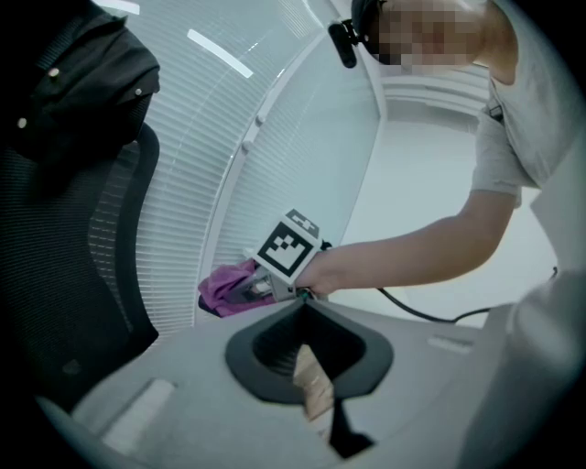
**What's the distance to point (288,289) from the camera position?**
The camera is 0.176 meters from point (288,289).

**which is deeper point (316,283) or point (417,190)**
Point (417,190) sits farther back.

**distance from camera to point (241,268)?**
Approximately 0.235 meters.

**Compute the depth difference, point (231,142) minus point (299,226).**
About 0.215 meters further away.

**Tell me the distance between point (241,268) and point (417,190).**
Approximately 1.616 meters.

